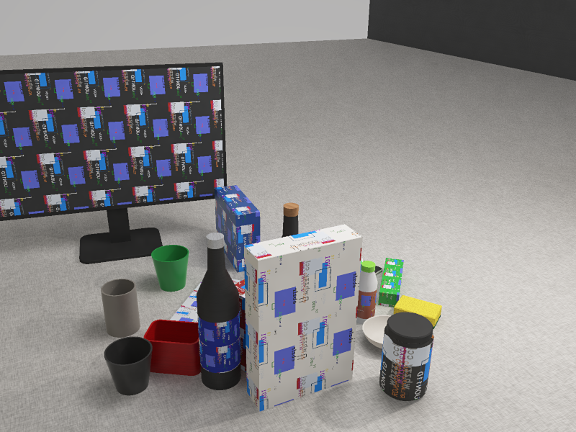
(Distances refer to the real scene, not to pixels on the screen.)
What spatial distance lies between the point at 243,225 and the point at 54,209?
51.0 centimetres

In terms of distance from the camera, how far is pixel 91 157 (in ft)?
4.805

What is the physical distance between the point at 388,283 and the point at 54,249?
3.000ft

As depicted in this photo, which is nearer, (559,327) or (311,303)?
(311,303)

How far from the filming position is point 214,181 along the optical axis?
1.595m

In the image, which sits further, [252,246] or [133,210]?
[133,210]

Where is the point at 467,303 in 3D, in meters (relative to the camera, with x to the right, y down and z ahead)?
(0.425, 0.207, 1.342)

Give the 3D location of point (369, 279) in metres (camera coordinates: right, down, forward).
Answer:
(0.175, 0.137, 1.216)

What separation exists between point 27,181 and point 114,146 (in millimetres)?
234

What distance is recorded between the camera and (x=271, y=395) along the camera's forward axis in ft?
3.300

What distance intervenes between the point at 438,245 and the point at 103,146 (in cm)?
95.6

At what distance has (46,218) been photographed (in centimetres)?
175.6

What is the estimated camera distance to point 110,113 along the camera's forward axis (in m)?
1.437

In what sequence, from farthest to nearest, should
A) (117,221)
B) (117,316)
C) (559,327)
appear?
(117,221) > (559,327) > (117,316)

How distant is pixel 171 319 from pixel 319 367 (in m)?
0.384

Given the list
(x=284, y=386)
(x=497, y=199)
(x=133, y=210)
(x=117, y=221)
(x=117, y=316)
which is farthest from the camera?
(x=497, y=199)

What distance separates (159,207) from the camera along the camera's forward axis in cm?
184.5

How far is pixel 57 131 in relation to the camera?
55.69 inches

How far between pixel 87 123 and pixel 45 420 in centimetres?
74.4

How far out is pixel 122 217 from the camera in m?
1.564

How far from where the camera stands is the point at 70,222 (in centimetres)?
173.4

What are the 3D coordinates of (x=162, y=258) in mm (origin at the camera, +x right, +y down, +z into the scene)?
(-311, 104, 1400)

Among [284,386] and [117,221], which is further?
[117,221]
